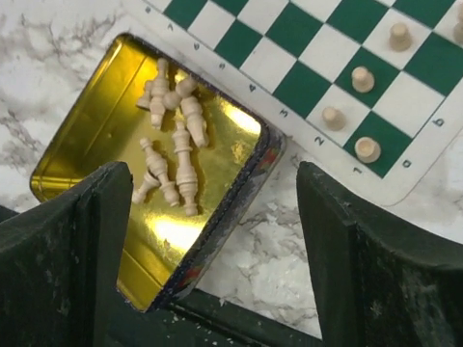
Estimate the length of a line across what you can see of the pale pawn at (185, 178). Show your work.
True span: about 8.1 cm
Edge pixels: (179, 121), (190, 215)
Span in the image = sqrt((190 - 179)^2 + (215 - 121)^2) = 95 px
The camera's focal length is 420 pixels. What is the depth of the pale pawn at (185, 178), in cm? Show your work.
Distance from the camera = focal length * true span / span in the image = 420 * 8.1 / 95 = 35.8 cm
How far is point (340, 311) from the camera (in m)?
0.085
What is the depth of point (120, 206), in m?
0.128
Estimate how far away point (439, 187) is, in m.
0.293
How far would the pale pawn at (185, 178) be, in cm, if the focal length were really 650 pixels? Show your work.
Distance from the camera = focal length * true span / span in the image = 650 * 8.1 / 95 = 55.4 cm
